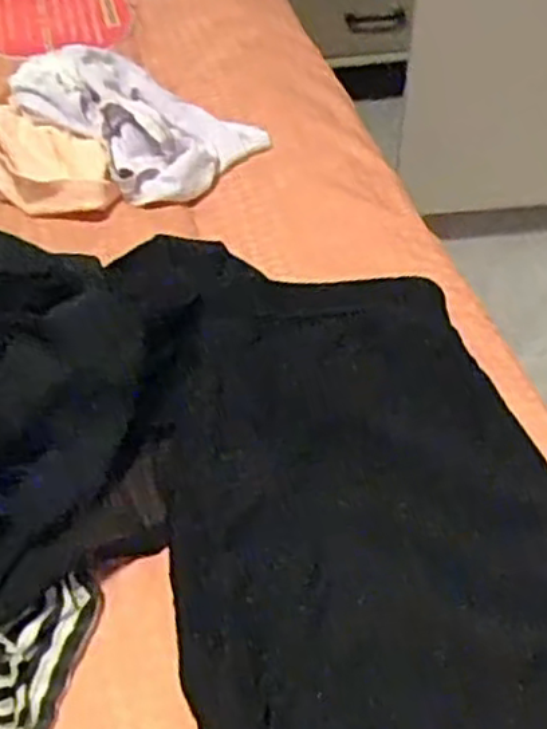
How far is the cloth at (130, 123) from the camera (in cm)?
84.3
